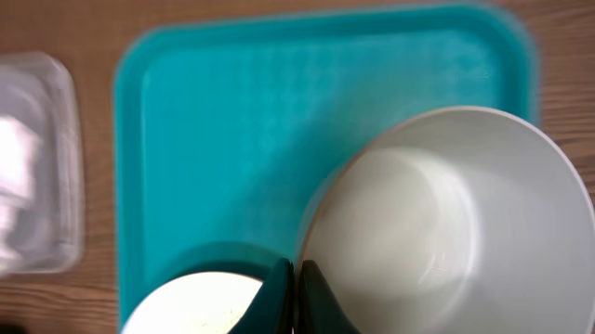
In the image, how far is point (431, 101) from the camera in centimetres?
21.6

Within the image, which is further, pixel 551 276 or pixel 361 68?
pixel 361 68

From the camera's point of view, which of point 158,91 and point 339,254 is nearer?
point 339,254

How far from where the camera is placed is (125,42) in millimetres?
262

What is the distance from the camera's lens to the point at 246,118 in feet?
0.789

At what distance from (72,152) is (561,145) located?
38.6cm

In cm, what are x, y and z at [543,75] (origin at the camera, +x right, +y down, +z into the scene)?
(17.2, -6.2, 20.6)

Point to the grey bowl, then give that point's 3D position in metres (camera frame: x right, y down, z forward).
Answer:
[447,223], at (0.066, 0.025, 0.129)

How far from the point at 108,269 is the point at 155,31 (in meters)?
0.210

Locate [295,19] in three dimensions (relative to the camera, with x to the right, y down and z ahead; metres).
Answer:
(0.000, -0.108, 0.222)

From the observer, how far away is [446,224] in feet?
0.423

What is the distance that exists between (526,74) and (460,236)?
0.135 metres

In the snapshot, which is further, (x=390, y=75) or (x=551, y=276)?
(x=390, y=75)

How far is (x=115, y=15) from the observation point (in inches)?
10.37

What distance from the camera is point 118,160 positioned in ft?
0.818

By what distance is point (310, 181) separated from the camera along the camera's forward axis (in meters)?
0.233

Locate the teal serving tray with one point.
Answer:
[215,121]

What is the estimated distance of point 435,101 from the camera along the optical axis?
21.6 centimetres

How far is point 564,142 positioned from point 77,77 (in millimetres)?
393
